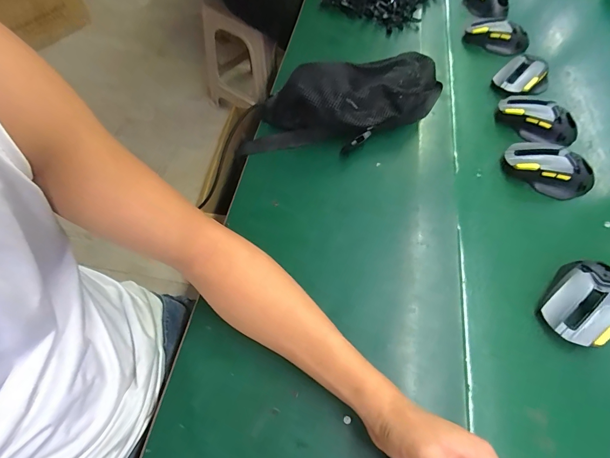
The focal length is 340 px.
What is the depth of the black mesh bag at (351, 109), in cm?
51.0
